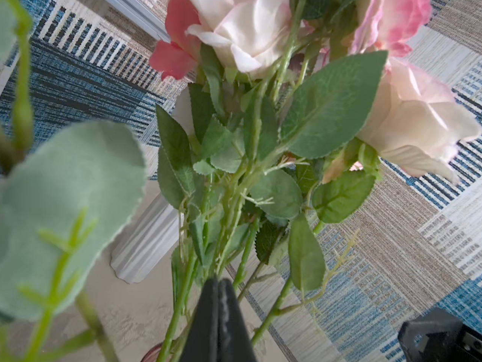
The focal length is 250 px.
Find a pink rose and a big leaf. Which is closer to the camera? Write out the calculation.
Pink rose: pixel (416, 127), depth ≈ 14.1 cm
Big leaf: pixel (333, 100), depth ≈ 11.1 cm
Compare the depths: 11.1 < 14.1
Answer: big leaf
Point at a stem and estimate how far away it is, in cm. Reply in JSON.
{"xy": [182, 298], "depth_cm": 17.3}
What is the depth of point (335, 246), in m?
0.656
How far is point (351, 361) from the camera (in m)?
0.619
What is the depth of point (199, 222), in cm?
16.4
